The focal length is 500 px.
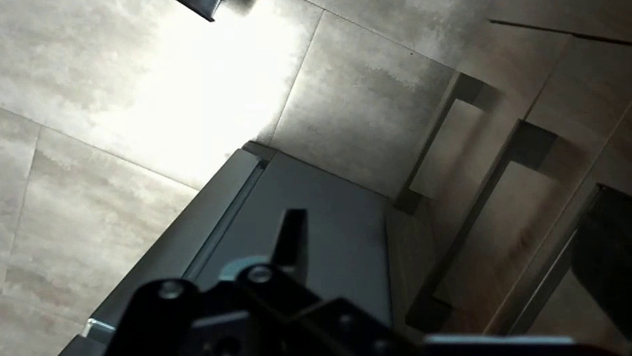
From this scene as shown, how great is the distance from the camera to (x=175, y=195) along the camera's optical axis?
111.4cm

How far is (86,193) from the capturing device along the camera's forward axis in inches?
44.59

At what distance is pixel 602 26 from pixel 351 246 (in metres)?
0.492

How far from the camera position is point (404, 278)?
0.650m

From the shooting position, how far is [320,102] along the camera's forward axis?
3.321 feet

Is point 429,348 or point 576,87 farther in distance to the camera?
point 576,87

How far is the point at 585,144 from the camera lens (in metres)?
0.356

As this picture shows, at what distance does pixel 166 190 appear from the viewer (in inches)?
43.80

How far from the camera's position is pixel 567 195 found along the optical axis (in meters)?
0.350

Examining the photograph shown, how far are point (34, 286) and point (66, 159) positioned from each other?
0.350 meters

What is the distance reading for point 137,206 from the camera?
3.715ft

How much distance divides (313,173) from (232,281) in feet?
2.965

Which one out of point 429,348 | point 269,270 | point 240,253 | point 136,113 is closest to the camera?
point 429,348

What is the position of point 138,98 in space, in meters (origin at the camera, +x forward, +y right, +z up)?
(1.047, -0.363, 0.163)

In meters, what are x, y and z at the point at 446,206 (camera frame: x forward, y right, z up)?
(0.610, 0.163, -0.035)

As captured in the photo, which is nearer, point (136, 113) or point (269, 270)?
point (269, 270)

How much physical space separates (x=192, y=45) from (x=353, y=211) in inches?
18.02

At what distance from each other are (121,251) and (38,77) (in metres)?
0.410

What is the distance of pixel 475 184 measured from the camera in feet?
1.782

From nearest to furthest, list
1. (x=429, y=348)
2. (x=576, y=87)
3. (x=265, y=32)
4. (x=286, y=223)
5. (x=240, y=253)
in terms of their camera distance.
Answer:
(x=429, y=348), (x=286, y=223), (x=576, y=87), (x=240, y=253), (x=265, y=32)

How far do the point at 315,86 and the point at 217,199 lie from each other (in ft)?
1.160

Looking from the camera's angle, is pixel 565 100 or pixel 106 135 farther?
pixel 106 135

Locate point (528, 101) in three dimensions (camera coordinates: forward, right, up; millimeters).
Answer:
(495, 217, 78)
